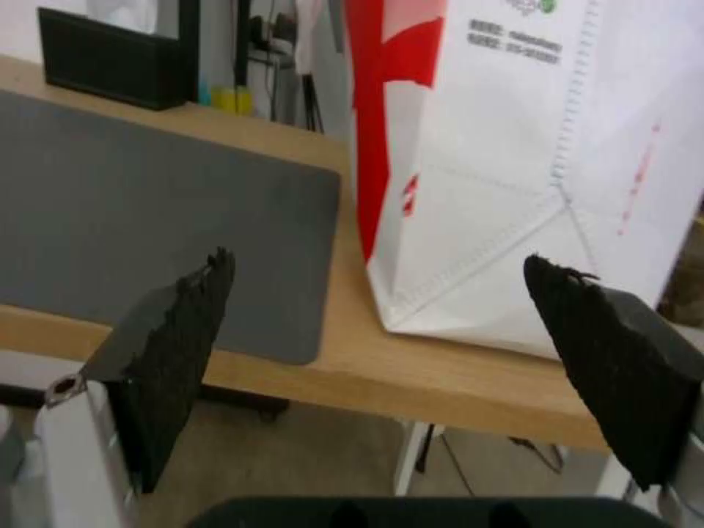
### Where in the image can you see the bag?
(x=514, y=183)

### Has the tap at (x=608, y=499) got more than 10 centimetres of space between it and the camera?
not visible

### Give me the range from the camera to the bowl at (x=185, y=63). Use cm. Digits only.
not in this picture

